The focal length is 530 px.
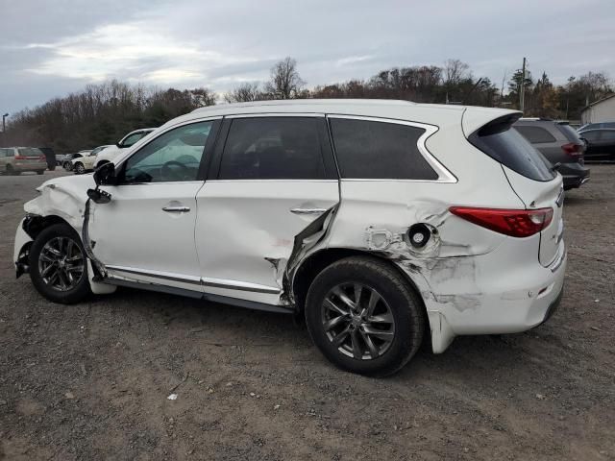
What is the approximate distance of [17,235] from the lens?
4.98 m

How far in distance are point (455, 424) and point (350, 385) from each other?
0.69 metres

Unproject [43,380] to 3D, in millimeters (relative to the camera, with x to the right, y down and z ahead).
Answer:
(-1725, 984, 3451)

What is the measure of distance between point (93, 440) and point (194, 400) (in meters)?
0.60

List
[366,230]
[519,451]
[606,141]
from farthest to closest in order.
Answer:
[606,141], [366,230], [519,451]

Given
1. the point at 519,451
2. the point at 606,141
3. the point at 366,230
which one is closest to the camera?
the point at 519,451

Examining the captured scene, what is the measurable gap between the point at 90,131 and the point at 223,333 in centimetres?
7566

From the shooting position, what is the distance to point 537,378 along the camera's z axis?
339 cm

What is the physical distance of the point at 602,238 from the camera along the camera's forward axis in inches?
287

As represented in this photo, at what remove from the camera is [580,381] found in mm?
3338

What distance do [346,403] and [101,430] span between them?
1379mm

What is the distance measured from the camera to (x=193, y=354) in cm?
380

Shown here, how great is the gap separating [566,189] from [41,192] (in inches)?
404

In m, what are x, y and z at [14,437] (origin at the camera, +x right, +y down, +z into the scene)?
(-1.58, 1.12, 2.85)

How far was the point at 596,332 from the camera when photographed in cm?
406

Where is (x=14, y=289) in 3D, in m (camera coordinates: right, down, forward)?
(-2.93, 0.59, 5.29)

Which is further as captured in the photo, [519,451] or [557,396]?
[557,396]

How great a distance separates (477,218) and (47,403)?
2.75 m

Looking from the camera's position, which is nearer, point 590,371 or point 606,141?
point 590,371

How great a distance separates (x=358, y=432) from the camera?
9.31ft

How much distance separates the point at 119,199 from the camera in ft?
14.0

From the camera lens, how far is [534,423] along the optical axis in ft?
9.53

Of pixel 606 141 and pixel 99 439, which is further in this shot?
pixel 606 141
